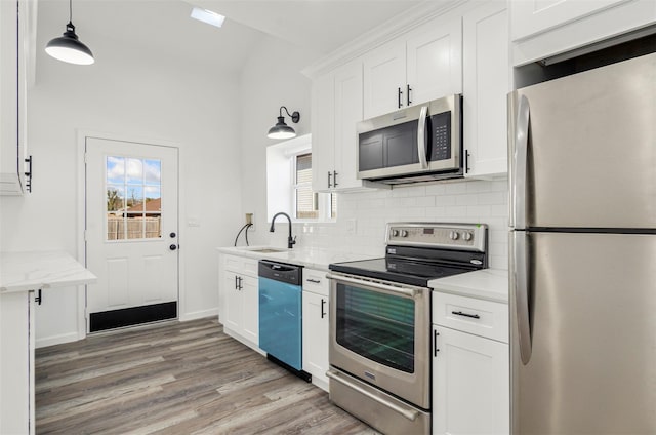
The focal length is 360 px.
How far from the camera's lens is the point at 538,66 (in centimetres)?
151

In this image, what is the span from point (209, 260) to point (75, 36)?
2785 millimetres

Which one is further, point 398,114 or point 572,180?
point 398,114

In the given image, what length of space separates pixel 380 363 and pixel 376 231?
117 cm

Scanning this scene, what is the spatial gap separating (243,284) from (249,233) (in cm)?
130

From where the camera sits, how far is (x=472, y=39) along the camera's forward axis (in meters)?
1.99

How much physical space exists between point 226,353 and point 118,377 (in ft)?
2.85

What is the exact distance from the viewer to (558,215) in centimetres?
119

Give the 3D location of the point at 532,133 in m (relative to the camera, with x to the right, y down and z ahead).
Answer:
(0.72, -0.29, 1.26)

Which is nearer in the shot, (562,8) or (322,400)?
(562,8)

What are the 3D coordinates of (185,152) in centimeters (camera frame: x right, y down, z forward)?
(-177, -81, 443)

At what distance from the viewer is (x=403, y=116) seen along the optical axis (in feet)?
7.59

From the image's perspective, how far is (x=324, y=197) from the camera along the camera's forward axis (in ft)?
12.2

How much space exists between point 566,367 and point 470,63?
159 centimetres

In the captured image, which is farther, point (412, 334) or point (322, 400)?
point (322, 400)

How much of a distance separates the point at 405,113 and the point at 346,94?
69 cm

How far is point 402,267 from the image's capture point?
2.22 meters

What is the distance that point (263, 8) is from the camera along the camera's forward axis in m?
2.31

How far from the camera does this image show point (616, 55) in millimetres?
1466

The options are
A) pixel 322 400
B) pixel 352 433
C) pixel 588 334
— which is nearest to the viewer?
pixel 588 334

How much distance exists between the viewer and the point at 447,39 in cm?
212

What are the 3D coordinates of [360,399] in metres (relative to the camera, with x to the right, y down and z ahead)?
(0.20, 1.11, 2.18)

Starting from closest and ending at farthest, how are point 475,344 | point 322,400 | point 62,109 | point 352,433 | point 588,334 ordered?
point 588,334 < point 475,344 < point 352,433 < point 322,400 < point 62,109
